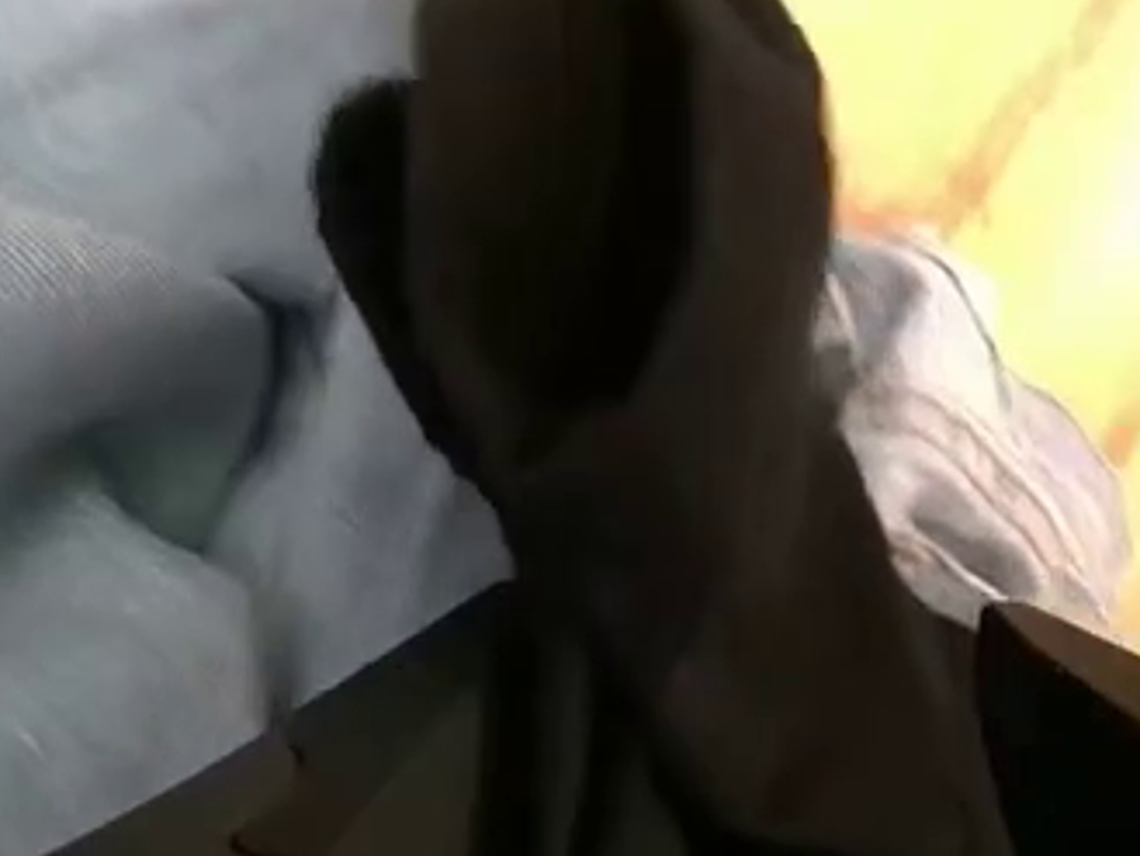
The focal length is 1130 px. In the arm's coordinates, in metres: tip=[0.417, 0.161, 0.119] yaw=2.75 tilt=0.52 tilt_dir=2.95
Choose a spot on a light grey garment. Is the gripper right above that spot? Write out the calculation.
Light grey garment: at (5, 504)
Spot straight below the gripper: (696, 641)
Error right in the picture ≈ -0.062 m
Error up in the picture ≈ 0.014 m
Picture right, in the arm's axes = (cos(yaw), sin(yaw)) = (cos(2.75), sin(2.75)) = (-0.924, 0.382)
Picture up, in the arm's axes = (-sin(yaw), cos(yaw)) = (-0.382, -0.924)
Move = error right × picture right + error up × picture up = -0.062 × (-0.924, 0.382) + 0.014 × (-0.382, -0.924) = (0.052, -0.037) m
New position = tip + move = (0.417, 0.161) + (0.052, -0.037) = (0.469, 0.124) m
Length of the move = √(0.052² + (-0.037)²) = 0.064 m
Lined up (within 0.02 m)? 0.064 ≥ 0.02, so no
